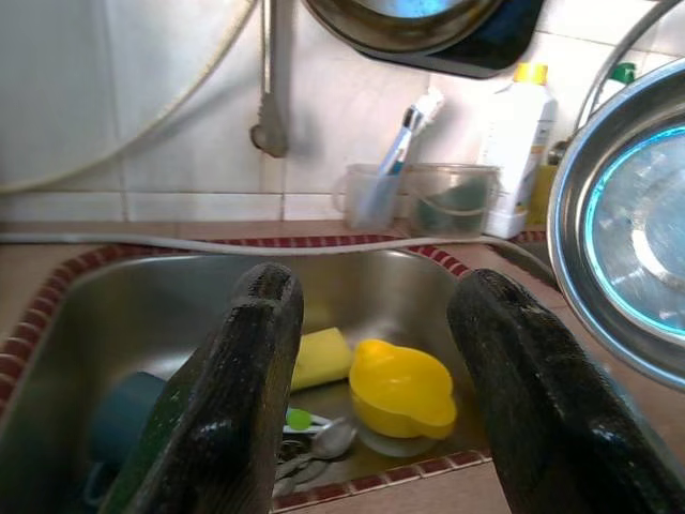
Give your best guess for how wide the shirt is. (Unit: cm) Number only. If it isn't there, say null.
null
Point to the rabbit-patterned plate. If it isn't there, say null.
null
